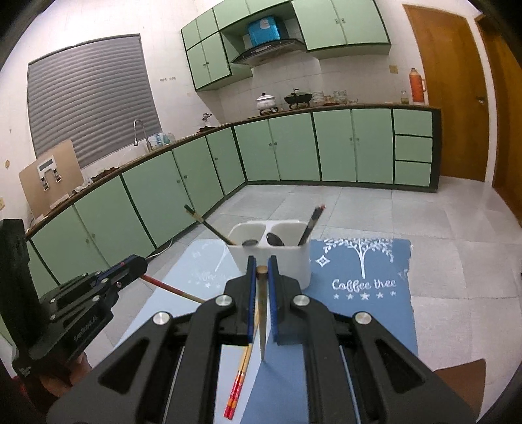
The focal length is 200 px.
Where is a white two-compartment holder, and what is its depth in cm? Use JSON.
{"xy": [292, 256], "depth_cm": 32.4}
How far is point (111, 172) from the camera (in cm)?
116.7
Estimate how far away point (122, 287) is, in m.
0.135
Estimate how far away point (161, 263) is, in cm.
141.5
